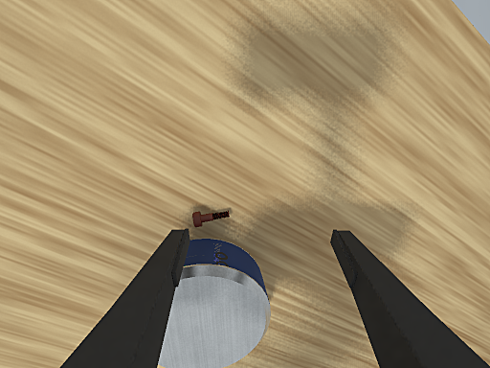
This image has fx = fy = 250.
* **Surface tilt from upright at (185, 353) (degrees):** 90°
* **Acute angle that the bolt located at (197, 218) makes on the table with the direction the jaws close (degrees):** 8°
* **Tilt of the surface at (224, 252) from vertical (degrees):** 0°
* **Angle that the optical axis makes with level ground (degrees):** 68°
